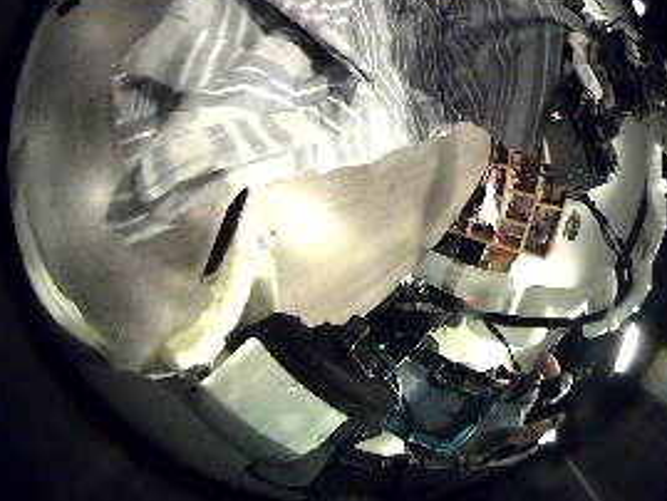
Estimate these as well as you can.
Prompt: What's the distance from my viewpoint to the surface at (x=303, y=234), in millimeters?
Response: About 191mm

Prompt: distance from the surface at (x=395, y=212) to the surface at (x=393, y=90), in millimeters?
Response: About 173mm

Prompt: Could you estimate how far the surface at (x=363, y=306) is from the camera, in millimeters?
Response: About 340mm

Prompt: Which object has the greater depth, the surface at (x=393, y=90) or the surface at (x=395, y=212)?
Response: The surface at (x=395, y=212)

